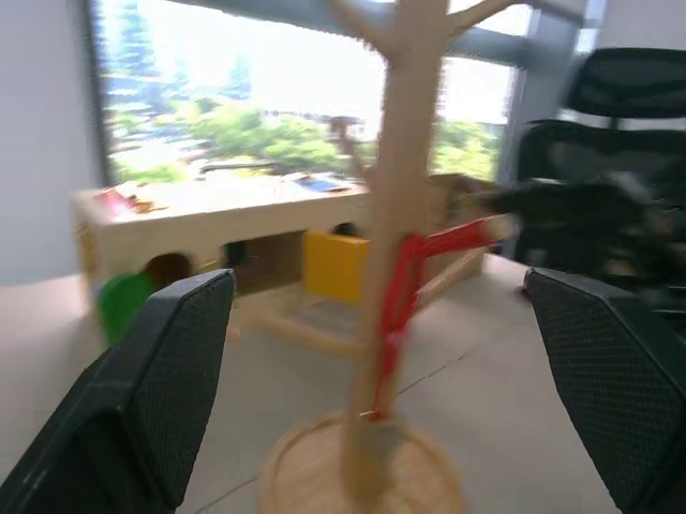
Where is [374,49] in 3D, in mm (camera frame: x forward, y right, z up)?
(157, 12, 78)

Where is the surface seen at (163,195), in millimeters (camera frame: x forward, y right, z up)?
(398, -170, 60)

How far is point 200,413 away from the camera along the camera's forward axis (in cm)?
7.9

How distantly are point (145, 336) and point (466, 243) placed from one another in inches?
4.85

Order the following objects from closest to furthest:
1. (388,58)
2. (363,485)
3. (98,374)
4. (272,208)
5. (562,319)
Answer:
1. (98,374)
2. (562,319)
3. (388,58)
4. (363,485)
5. (272,208)

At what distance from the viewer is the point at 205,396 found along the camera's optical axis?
0.081m

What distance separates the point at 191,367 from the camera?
75 mm

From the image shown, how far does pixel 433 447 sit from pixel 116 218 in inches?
11.54

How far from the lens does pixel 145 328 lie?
68 mm

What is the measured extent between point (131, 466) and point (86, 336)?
41.7cm

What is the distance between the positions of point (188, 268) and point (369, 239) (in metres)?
0.245

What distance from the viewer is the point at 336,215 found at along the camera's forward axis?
0.452m

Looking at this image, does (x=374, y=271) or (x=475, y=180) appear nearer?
(x=374, y=271)

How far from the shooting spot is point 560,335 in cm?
8.7

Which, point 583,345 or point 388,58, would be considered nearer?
point 583,345

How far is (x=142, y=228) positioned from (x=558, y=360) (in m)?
0.325

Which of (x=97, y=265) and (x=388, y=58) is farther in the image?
(x=97, y=265)

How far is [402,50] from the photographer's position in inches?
6.10

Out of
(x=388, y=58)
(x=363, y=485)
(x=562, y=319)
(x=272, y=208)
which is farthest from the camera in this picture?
(x=272, y=208)

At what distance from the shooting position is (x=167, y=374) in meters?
0.066

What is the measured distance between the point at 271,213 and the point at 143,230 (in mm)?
115

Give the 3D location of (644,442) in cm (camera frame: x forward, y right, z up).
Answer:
(6.1, 4.4, -2.7)

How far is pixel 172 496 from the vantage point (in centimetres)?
6.7
